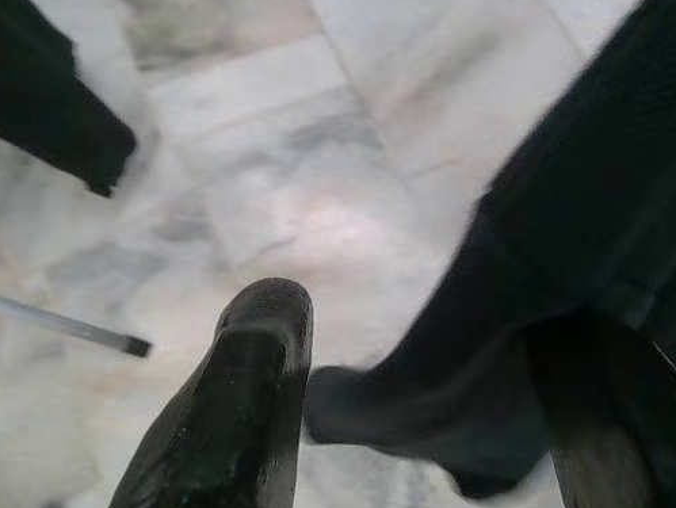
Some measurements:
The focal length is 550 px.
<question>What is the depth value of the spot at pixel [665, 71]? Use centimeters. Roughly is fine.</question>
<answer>Roughly 6cm from the viewpoint.</answer>
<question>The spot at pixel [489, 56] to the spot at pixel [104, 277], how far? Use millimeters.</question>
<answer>The distance is about 681mm.</answer>
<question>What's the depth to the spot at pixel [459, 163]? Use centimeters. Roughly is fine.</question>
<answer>Somewhere near 79cm.</answer>
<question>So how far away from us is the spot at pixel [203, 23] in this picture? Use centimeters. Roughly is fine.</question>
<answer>96cm.</answer>
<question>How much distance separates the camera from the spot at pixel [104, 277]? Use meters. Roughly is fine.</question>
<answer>Roughly 0.86m.</answer>
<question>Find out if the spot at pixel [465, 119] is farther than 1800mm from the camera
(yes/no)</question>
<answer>No.</answer>
